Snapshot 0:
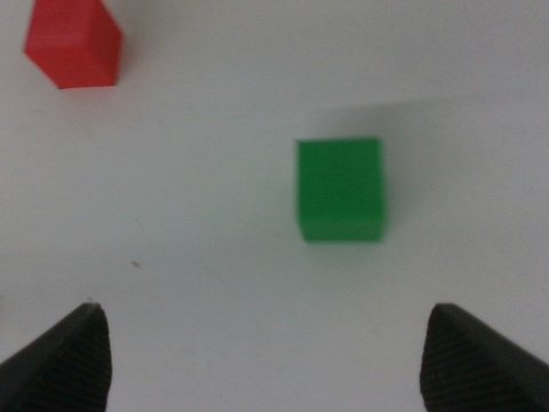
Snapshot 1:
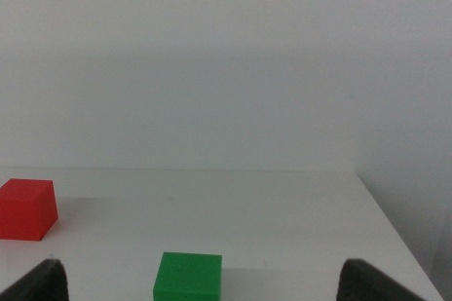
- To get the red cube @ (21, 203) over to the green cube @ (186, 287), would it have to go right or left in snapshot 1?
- right
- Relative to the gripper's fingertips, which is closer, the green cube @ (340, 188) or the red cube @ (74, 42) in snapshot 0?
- the green cube
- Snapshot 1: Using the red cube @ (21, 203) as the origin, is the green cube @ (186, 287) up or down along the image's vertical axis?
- down
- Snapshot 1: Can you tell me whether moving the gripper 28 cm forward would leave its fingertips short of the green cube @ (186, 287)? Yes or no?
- no
